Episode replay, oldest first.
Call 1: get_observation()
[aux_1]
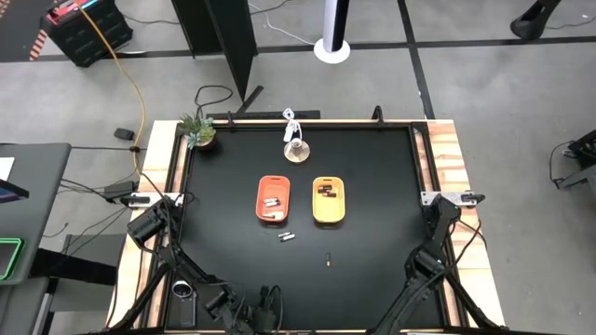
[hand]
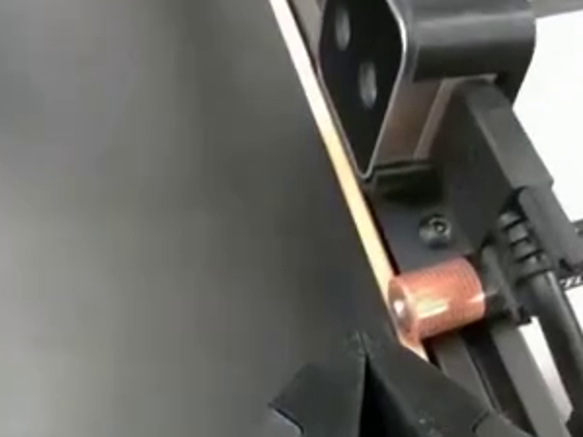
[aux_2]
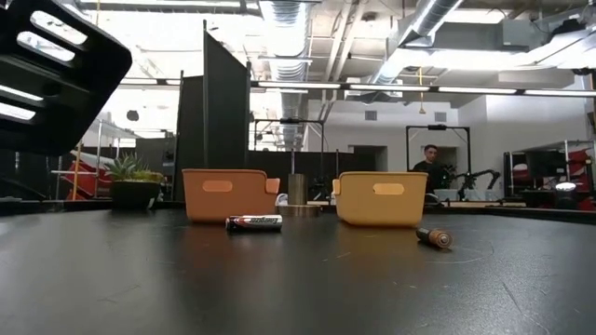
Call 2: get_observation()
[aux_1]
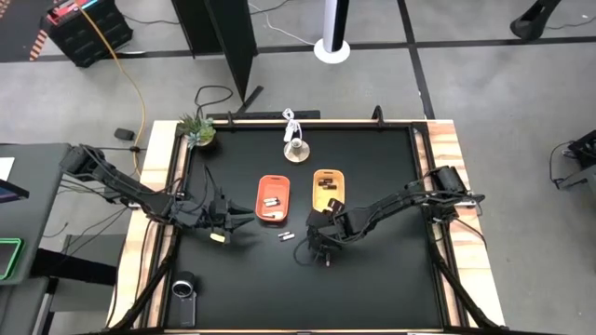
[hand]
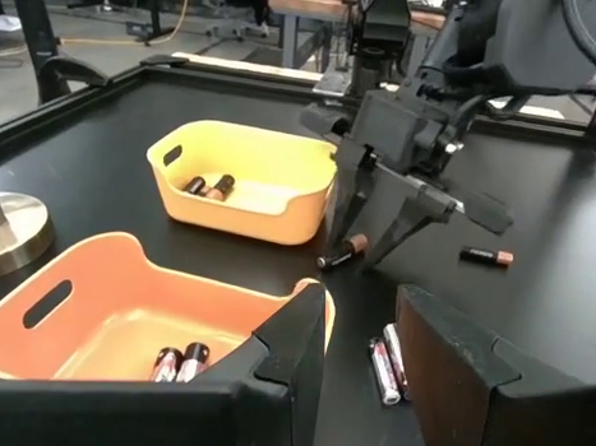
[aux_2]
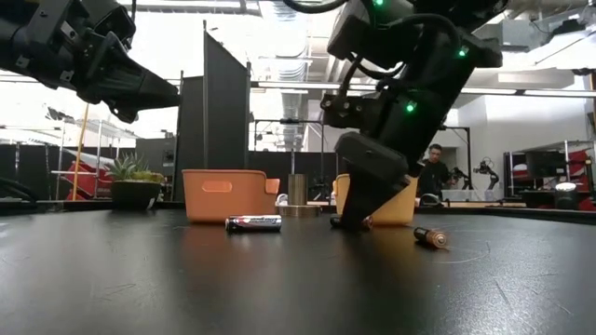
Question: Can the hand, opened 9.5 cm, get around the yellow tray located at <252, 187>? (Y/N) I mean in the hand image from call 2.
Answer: N

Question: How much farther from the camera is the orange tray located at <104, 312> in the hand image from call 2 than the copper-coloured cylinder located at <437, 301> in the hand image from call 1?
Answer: 13.7 cm

